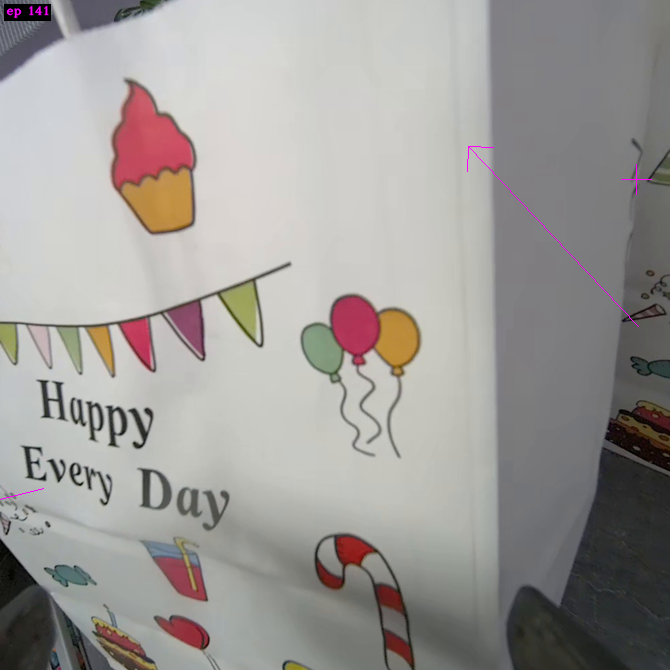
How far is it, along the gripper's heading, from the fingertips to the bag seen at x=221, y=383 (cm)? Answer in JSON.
{"result_cm": 2.6}

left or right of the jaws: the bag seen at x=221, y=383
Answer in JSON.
{"result": "left"}

